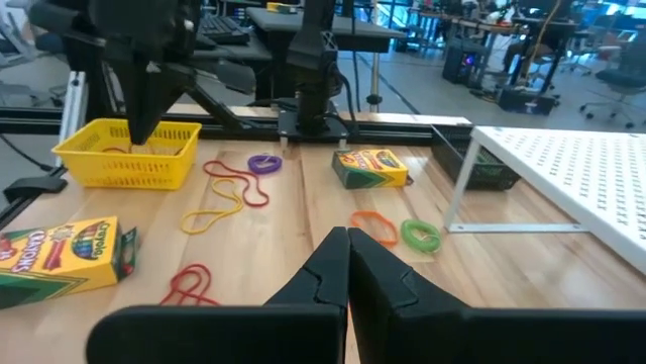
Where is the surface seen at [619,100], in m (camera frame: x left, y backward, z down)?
(-3.257, -3.535, -0.903)

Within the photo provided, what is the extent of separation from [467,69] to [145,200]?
14.384ft

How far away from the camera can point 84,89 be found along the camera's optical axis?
50.0 centimetres

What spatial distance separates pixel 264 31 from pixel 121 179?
27.13 inches

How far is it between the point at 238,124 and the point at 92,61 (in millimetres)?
235

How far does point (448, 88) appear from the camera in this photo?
4.039m

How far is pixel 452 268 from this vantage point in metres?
0.358

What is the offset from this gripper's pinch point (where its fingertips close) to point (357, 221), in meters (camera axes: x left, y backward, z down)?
(-0.037, -0.306, 0.030)

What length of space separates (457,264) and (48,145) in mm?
649

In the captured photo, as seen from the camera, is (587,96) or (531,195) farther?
(587,96)

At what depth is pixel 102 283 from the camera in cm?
29.4

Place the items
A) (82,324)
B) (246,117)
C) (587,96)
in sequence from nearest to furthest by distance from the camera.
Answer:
1. (82,324)
2. (246,117)
3. (587,96)

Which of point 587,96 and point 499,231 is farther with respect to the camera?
point 587,96

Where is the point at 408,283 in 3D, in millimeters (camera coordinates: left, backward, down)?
(-18, -68, 21)

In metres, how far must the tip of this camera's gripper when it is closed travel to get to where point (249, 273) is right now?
0.242

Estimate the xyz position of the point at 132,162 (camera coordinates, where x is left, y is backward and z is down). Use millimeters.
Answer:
(232, -404, -26)

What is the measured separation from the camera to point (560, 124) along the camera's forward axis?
3.252m

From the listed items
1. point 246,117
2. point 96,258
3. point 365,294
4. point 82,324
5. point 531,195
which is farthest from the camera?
point 246,117

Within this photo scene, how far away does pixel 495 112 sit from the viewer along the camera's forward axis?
3.421 m

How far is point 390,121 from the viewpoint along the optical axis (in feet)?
2.233

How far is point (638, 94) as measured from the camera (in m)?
3.667

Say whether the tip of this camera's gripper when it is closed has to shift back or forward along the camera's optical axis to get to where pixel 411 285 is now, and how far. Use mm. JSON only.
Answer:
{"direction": "back", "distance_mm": 42}

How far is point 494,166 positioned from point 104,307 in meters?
0.499

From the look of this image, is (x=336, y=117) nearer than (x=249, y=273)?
No

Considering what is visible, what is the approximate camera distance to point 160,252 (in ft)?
1.114

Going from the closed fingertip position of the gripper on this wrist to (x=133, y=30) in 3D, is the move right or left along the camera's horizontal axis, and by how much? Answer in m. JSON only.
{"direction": "left", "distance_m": 0.148}

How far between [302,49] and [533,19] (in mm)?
4034
